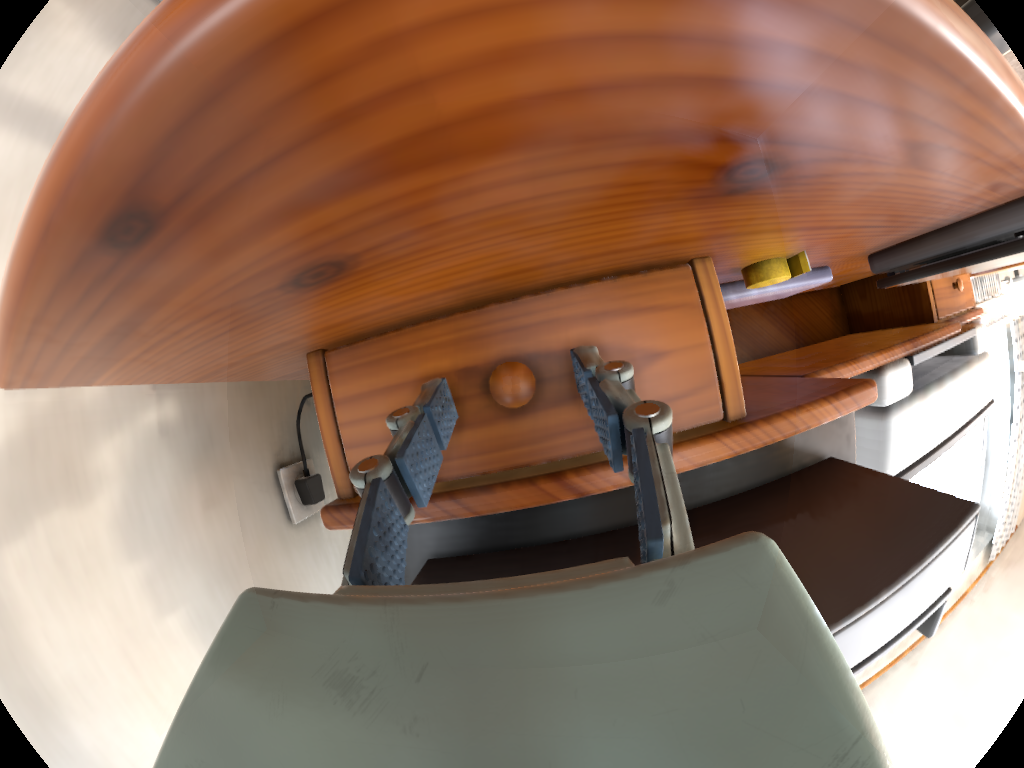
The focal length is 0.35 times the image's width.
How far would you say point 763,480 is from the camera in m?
0.22

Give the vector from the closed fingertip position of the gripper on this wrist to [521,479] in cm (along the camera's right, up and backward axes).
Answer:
(0.5, -4.4, -2.3)

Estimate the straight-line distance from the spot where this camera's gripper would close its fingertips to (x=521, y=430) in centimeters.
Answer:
3.6

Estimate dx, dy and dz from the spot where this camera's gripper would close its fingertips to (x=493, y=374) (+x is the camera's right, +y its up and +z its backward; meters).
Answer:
(-0.009, 0.013, -0.014)

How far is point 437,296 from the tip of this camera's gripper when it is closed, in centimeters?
6.3

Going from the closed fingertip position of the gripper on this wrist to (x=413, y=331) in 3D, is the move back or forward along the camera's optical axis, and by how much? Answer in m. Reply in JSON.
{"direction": "forward", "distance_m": 0.036}

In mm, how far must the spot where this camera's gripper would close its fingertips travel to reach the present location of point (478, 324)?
56

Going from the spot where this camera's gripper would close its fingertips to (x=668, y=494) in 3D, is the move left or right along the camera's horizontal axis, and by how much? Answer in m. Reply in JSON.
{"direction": "right", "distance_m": 0.039}

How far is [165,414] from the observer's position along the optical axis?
0.27 metres

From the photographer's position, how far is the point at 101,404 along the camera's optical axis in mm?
183

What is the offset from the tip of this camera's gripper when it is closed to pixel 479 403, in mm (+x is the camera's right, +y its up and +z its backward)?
(-18, -3, -33)

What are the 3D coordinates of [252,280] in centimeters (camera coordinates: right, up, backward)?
(-8.3, 3.3, -9.2)

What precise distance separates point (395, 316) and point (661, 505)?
0.17 m

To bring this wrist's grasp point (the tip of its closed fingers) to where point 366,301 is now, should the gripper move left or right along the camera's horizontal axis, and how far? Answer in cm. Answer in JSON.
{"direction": "left", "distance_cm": 6.5}

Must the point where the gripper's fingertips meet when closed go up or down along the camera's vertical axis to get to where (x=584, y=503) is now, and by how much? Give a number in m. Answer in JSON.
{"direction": "down", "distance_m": 0.073}

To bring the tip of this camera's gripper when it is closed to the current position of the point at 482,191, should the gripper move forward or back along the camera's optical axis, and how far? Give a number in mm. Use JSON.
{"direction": "back", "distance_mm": 85}

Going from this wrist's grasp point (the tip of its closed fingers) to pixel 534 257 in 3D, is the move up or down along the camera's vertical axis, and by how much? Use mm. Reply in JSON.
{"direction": "up", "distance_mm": 62}

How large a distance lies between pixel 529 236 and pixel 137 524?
423 mm

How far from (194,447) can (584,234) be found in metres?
0.45

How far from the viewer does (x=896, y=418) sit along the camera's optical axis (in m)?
0.23
